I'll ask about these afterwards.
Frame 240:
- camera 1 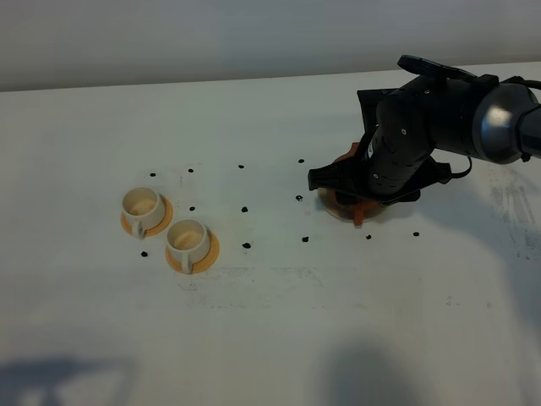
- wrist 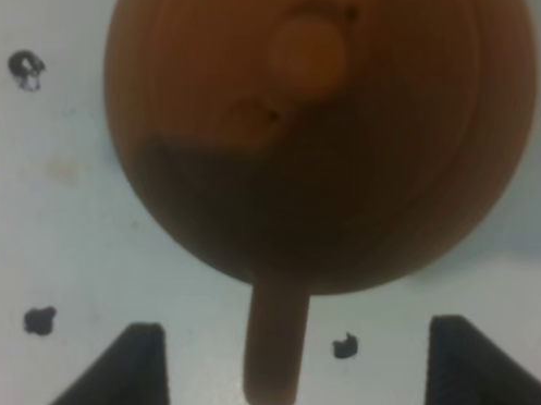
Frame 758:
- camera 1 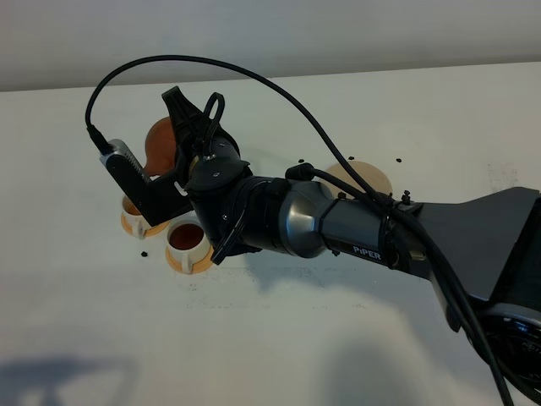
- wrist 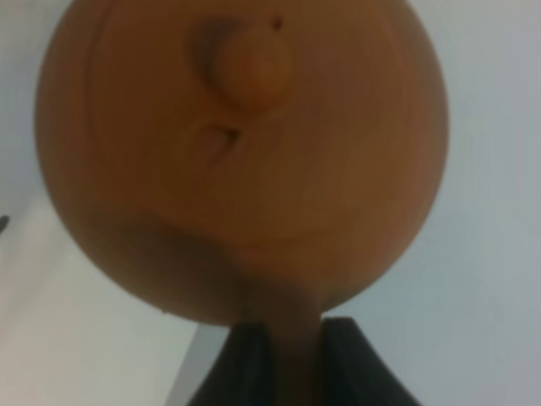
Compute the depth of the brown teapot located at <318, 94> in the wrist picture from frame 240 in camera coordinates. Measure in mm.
108
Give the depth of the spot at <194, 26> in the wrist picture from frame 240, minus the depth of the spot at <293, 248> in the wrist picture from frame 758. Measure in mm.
-25
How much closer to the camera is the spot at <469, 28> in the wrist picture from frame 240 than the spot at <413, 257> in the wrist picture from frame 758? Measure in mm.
352
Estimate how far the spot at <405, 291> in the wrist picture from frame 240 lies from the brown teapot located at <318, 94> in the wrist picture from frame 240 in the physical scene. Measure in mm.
90
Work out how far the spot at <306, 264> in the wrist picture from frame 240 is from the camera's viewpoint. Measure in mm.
122
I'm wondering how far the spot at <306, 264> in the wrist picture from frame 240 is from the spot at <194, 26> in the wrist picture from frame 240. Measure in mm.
47
